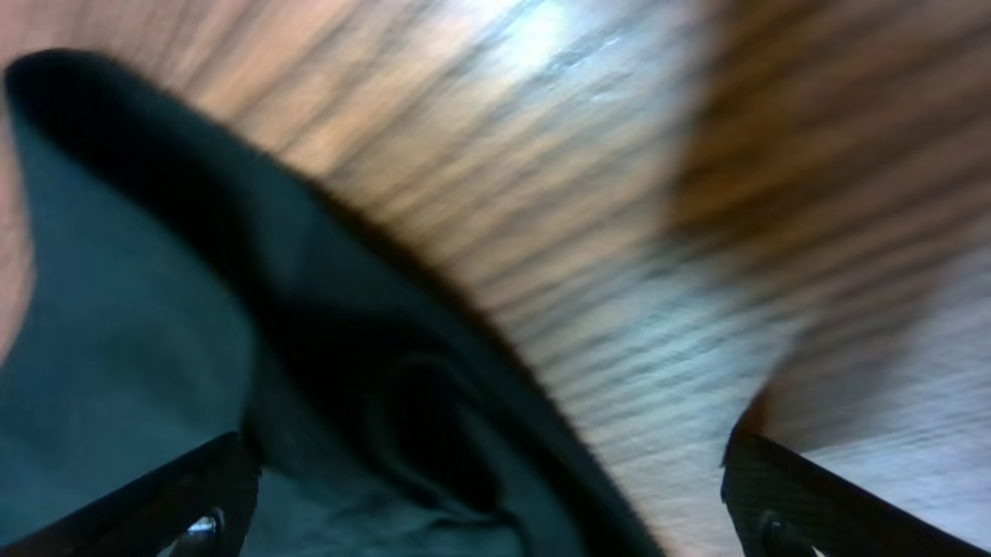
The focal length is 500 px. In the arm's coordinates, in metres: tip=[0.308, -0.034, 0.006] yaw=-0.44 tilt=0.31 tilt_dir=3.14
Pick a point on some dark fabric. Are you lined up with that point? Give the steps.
Dark fabric: at (233, 310)
Going straight down, the gripper lands at: (506, 416)
Error right in the image ≈ -0.062 m
Error up in the image ≈ 0.015 m
Image right, in the arm's axes = (cos(yaw), sin(yaw)) = (cos(-0.44), sin(-0.44)) = (0.905, -0.426)
Image up, in the arm's axes = (-sin(yaw), cos(yaw)) = (0.426, 0.905)
Move = error right · image right + error up · image up = -0.062 · (0.905, -0.426) + 0.015 · (0.426, 0.905) = (-0.050, 0.040) m
Target = tip + move = (0.308, -0.034) + (-0.050, 0.040) = (0.258, 0.006) m
Distance to move = √((-0.050)² + 0.040²) = 0.064 m
Lined up (within 0.02 m)? 0.064 ≥ 0.02, so no
